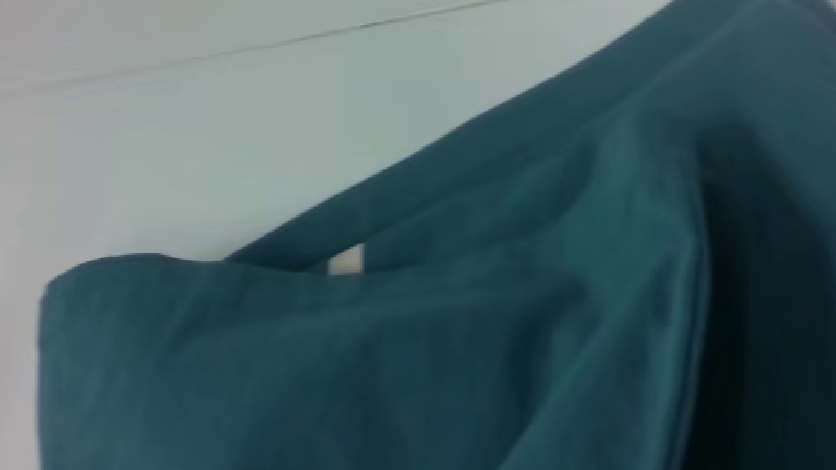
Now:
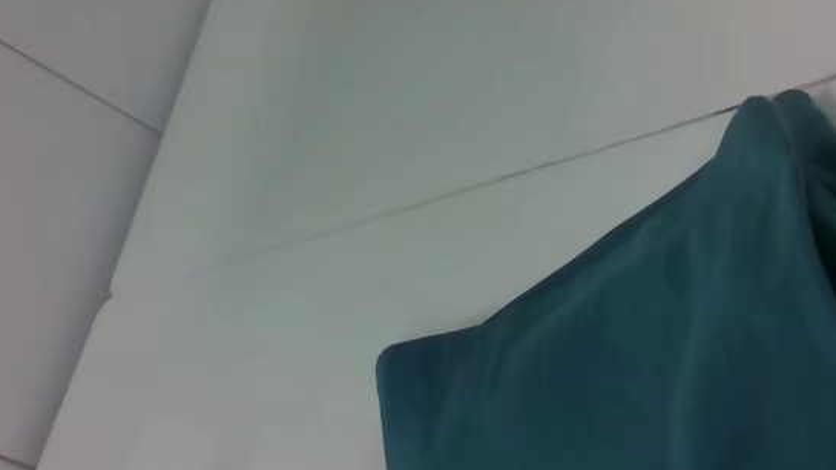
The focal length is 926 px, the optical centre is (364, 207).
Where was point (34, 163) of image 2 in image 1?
out of view
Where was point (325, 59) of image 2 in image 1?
out of view
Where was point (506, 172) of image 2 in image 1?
[314, 30]
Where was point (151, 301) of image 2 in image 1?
out of view
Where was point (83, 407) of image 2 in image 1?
out of view
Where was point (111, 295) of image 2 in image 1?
out of view
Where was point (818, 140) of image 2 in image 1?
[793, 19]
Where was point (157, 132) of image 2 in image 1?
out of view
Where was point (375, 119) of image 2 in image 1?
out of view
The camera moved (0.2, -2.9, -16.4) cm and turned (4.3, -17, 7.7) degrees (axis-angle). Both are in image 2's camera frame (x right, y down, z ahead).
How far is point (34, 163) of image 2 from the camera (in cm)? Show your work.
Same point in image 1: out of view, so can't triangulate
Estimated depth ≈ 97.4 cm
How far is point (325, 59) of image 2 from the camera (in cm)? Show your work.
Same point in image 1: out of view, so can't triangulate
Estimated depth ≈ 81.4 cm
